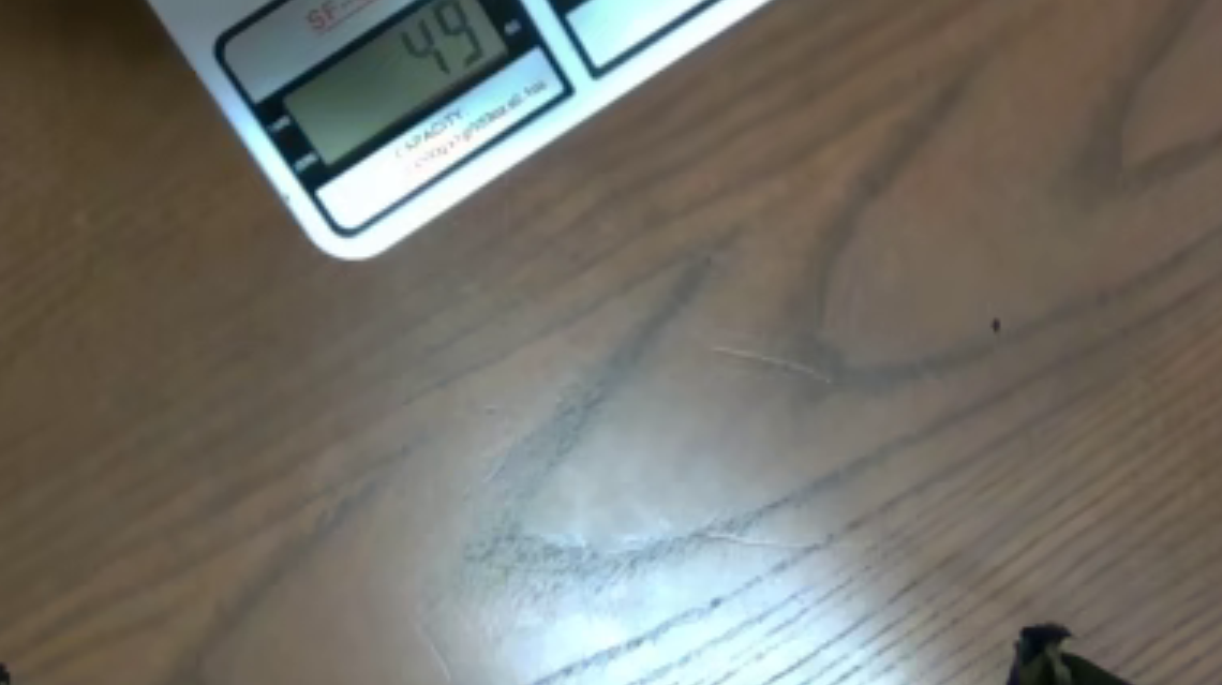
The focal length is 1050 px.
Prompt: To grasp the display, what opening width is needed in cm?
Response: The width of the display is 2.0cm.

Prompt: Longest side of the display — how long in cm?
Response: The actual length of the display is close to 5.0cm.

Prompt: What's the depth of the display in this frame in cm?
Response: The display appears at a camera distance of 24.9cm.

